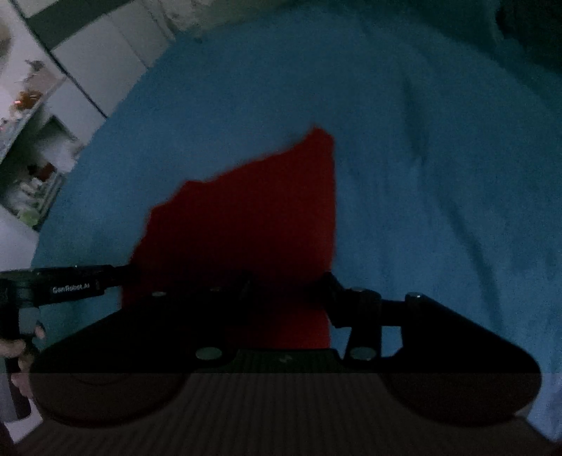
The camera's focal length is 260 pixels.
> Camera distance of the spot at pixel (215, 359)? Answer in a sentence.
The spot at pixel (215, 359) sits about 5.6 cm away.
